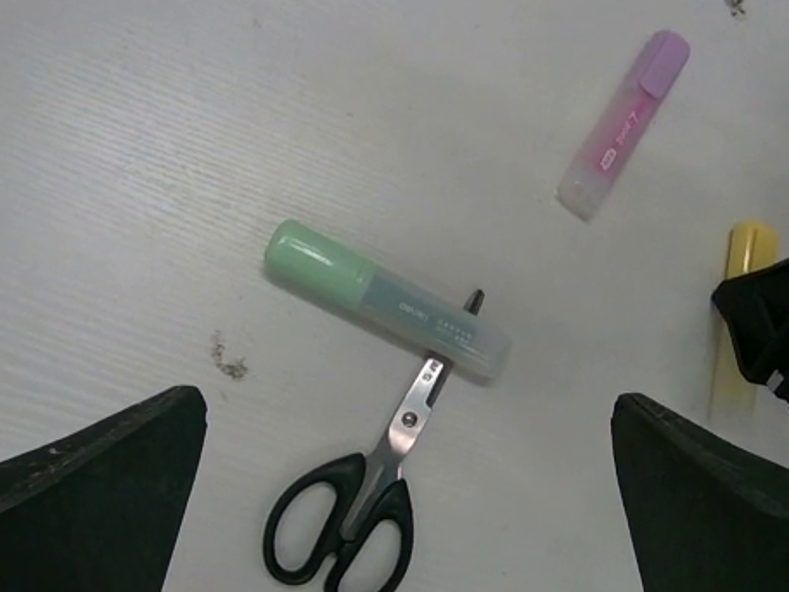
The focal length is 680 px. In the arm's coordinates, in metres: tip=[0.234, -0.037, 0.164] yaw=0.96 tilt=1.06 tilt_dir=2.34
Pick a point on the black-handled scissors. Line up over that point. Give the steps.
Black-handled scissors: pixel (369, 487)
Spot straight below the gripper: (304, 412)
Error right in the image ≈ 0.029 m
Error up in the image ≈ -0.032 m
Image right, in the arm's axes = (cos(yaw), sin(yaw)) = (cos(0.96), sin(0.96)) = (0.574, 0.819)
Image up, in the arm's axes = (-sin(yaw), cos(yaw)) = (-0.819, 0.574)
Move = error right × image right + error up × image up = 0.029 × (0.574, 0.819) + (-0.032) × (-0.819, 0.574) = (0.043, 0.005) m
New position = tip + move = (0.234, -0.037) + (0.043, 0.005) = (0.277, -0.032) m
Length of the move = √(0.043² + 0.005²) = 0.043 m
Lined up before the move (within 0.02 m)? 0.043 ≥ 0.02, so no
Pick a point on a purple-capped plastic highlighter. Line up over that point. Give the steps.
Purple-capped plastic highlighter: pixel (596, 168)
Spot straight below the gripper: (304, 412)
Error right in the image ≈ 0.141 m
Error up in the image ≈ 0.123 m
Image right, in the arm's axes = (cos(yaw), sin(yaw)) = (cos(0.96), sin(0.96)) = (0.574, 0.819)
Image up, in the arm's axes = (-sin(yaw), cos(yaw)) = (-0.819, 0.574)
Move = error right × image right + error up × image up = 0.141 × (0.574, 0.819) + 0.123 × (-0.819, 0.574) = (-0.020, 0.186) m
New position = tip + move = (0.234, -0.037) + (-0.020, 0.186) = (0.214, 0.149) m
Length of the move = √((-0.020)² + 0.186²) = 0.187 m
Lined up before the move (within 0.02 m)? 0.187 ≥ 0.02, so no
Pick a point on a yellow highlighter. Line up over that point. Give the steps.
Yellow highlighter: pixel (753, 241)
Spot straight below the gripper: (304, 412)
Error right in the image ≈ 0.237 m
Error up in the image ≈ 0.094 m
Image right, in the arm's axes = (cos(yaw), sin(yaw)) = (cos(0.96), sin(0.96)) = (0.574, 0.819)
Image up, in the arm's axes = (-sin(yaw), cos(yaw)) = (-0.819, 0.574)
Move = error right × image right + error up × image up = 0.237 × (0.574, 0.819) + 0.094 × (-0.819, 0.574) = (0.059, 0.248) m
New position = tip + move = (0.234, -0.037) + (0.059, 0.248) = (0.293, 0.211) m
Length of the move = √(0.059² + 0.248²) = 0.255 m
Lined up before the move (within 0.02 m)? 0.255 ≥ 0.02, so no
